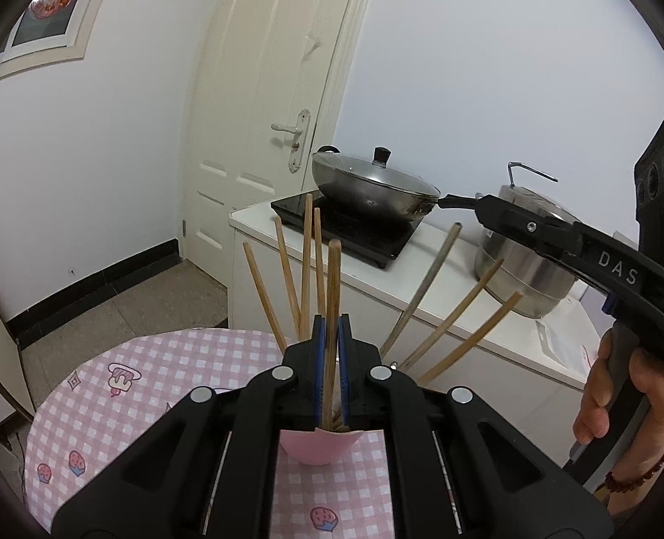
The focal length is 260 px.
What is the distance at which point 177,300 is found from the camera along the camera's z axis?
126.1 centimetres

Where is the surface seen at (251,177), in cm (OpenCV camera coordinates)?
(-36.1, -40.9, 108.1)

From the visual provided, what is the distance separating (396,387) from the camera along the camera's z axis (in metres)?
0.073

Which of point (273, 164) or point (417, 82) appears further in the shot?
point (273, 164)

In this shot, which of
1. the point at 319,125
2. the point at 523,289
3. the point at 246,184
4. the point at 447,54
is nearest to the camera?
the point at 523,289

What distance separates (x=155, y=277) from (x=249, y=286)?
1.181 metres

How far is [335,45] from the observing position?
26.76 inches

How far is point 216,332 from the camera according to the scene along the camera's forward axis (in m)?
0.349

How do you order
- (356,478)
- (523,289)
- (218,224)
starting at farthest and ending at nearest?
(218,224) → (523,289) → (356,478)

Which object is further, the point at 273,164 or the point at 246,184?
the point at 246,184

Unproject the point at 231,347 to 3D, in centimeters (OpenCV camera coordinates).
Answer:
(-13.9, 11.0, 33.5)

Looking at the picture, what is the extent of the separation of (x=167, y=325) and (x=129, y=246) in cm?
57.6

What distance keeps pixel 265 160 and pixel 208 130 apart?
437mm

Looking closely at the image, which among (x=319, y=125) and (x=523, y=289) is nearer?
(x=523, y=289)

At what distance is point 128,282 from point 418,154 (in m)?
1.630

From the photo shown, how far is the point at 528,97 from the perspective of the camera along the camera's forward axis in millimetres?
491

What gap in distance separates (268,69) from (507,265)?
1.093 meters

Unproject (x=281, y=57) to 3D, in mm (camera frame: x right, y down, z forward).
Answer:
(-202, -843, 784)

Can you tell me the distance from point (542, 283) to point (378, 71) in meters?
0.778

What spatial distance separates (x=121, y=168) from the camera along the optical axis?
0.967 m

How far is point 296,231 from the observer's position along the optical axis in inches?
20.98

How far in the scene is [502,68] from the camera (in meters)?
0.487

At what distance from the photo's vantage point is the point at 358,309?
45.9cm
